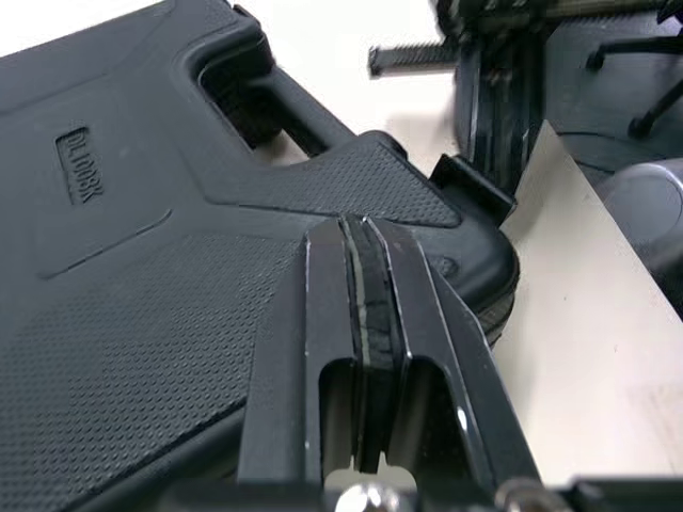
| closer to camera (the spot at pixel (437, 62) vs the spot at pixel (213, 291)) | spot at pixel (213, 291) |
| the spot at pixel (370, 400) depth (cm) | 6.0 |
| depth at the spot at pixel (525, 223) (cm) | 18.1 |
| camera range to the spot at pixel (130, 312) (cm) | 10.8 |
| direct distance the spot at pixel (525, 223)–the spot at pixel (370, 400) (cm) | 14.7 |
